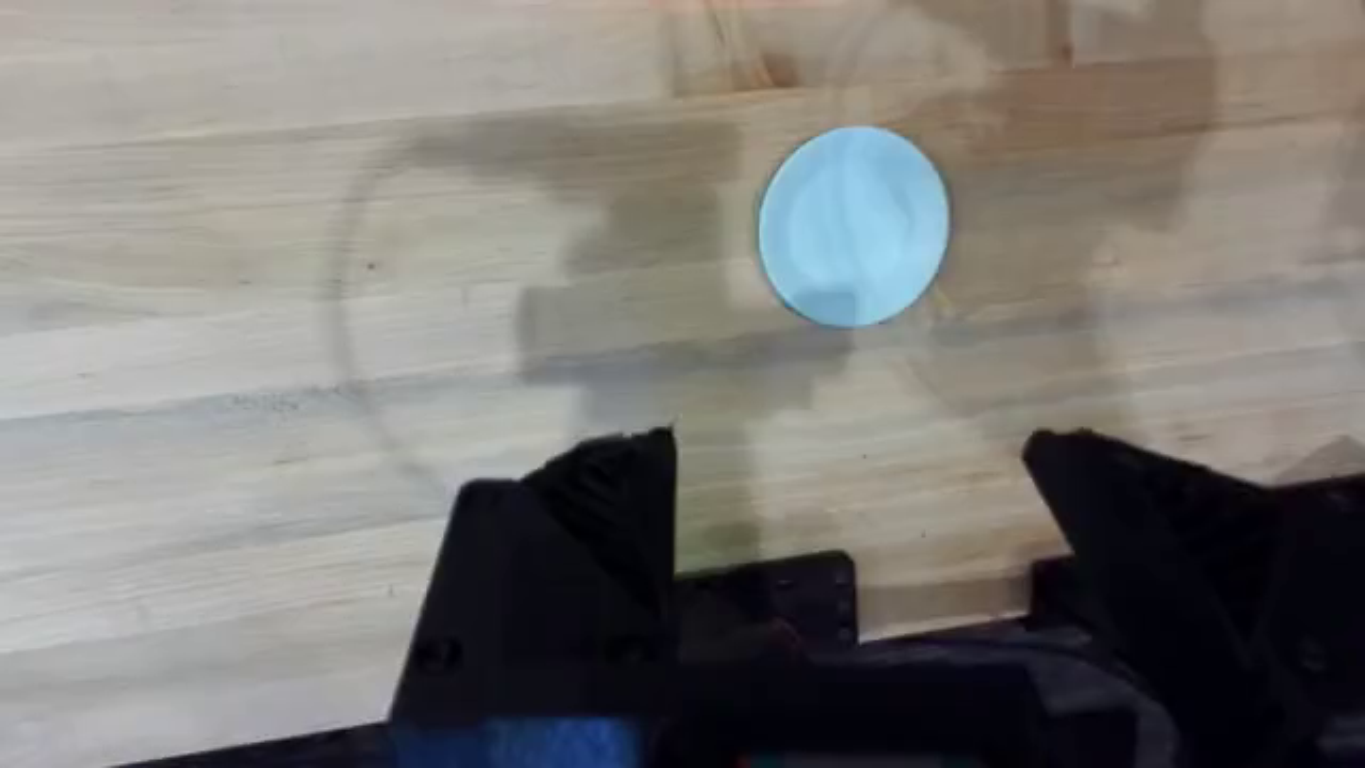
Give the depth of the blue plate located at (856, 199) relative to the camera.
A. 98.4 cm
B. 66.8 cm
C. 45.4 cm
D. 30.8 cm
C
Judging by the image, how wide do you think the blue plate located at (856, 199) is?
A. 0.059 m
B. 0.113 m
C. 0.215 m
B
